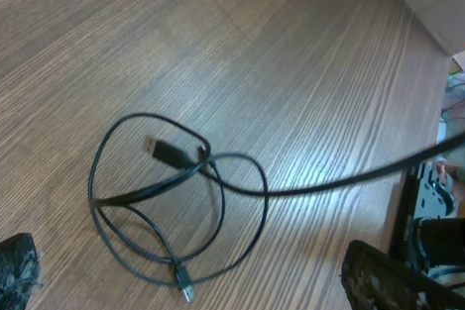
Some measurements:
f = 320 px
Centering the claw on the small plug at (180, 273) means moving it 0.012 m left and 0.179 m down.
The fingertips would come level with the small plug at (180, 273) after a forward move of 0.149 m.
